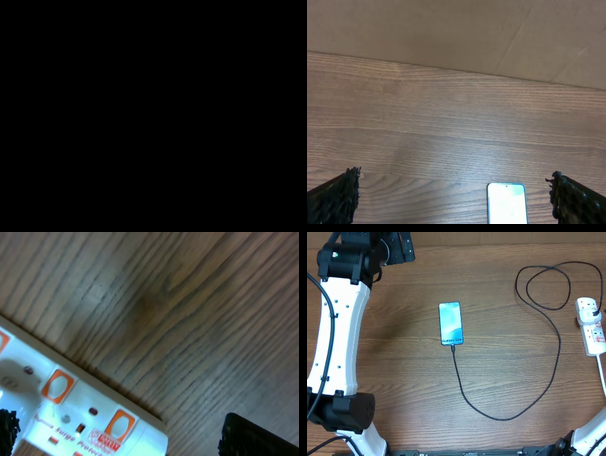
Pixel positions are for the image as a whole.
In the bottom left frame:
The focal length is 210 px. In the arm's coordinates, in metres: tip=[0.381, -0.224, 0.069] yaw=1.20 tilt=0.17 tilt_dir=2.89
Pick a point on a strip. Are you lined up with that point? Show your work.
Strip: pixel (117, 441)
Spot straight below the gripper: (123, 365)
Error right in the picture ≈ -0.004 m
Error up in the picture ≈ -0.050 m
Picture right, in the arm's axes = (cos(yaw), sin(yaw)) = (cos(1.20), sin(1.20)) = (0.362, 0.932)
Picture up, in the arm's axes = (-sin(yaw), cos(yaw)) = (-0.932, 0.362)
Move = error right × picture right + error up × picture up = -0.004 × (0.362, 0.932) + (-0.050) × (-0.932, 0.362) = (0.045, -0.022) m
Target = tip + move = (0.381, -0.224) + (0.045, -0.022) = (0.426, -0.246) m
Length of the move = √(0.045² + (-0.022)²) = 0.050 m
Lined up (within 0.02 m)? 0.050 ≥ 0.02, so no
